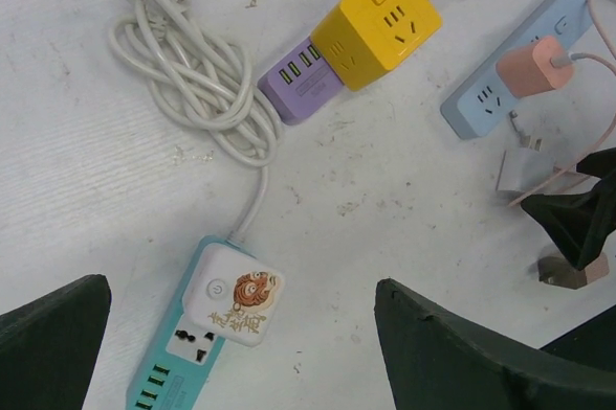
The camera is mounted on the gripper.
- In a 1x2 grid whose cells are indexed by decreasing x, which cell contains the pink plug, column 0 or column 1?
- column 0
- To push the pink plug toward the white adapter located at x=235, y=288, which side of the pink plug does my hand go on, left or right, from the camera's view?
- right
- Counting pixel columns from the left edge, does the teal power strip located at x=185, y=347 come after the middle column?
- no
- If the photo were mistakenly rotated 180 degrees and then flipped left-to-right, which side of centre would the teal power strip be on, left or right?
- left
